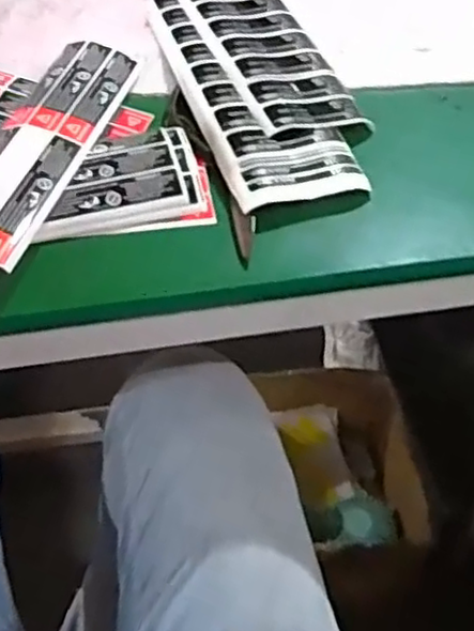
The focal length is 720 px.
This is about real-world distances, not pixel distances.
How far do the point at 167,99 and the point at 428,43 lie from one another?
0.236 metres

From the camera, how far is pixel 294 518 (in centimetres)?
55.8

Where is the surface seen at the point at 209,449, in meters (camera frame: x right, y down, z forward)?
(-0.023, 0.095, 0.558)

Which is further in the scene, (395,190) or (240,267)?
(395,190)

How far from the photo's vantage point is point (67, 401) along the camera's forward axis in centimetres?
122.8

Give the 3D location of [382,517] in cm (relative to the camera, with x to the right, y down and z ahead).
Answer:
(20.3, 28.1, 116.9)

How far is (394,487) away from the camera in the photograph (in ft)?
3.963

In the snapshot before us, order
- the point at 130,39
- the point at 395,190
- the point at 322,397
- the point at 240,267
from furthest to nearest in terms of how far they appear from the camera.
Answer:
the point at 322,397, the point at 130,39, the point at 395,190, the point at 240,267

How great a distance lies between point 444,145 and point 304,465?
759 millimetres

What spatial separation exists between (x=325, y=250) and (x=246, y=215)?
0.057 m

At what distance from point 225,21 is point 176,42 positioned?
0.045 m

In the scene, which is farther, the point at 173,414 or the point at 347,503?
the point at 347,503

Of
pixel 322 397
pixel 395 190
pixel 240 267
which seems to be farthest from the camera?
pixel 322 397

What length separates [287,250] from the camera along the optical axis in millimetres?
483

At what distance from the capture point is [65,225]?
465mm

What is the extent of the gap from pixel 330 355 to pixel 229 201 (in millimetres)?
780

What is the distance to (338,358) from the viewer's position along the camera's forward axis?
49.00 inches

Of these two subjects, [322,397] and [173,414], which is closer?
[173,414]

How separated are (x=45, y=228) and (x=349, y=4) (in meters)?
0.369

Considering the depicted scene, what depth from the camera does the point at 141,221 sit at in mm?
480

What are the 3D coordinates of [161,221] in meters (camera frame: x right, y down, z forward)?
(-0.052, -0.064, 0.484)

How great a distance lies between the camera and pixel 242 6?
0.594 m

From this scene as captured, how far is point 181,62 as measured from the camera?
559mm
